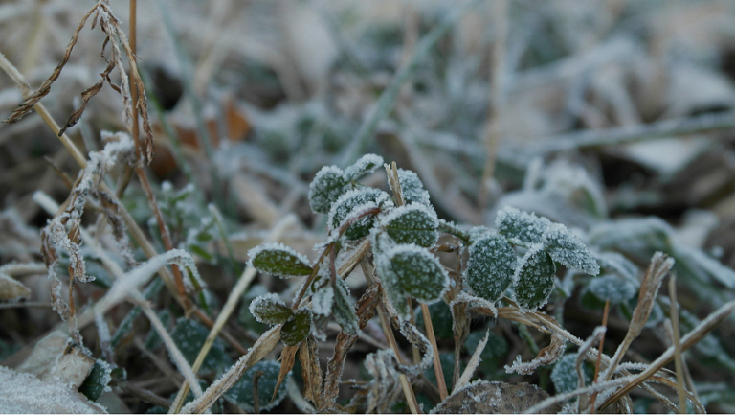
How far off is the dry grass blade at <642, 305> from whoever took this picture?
~0.11 m
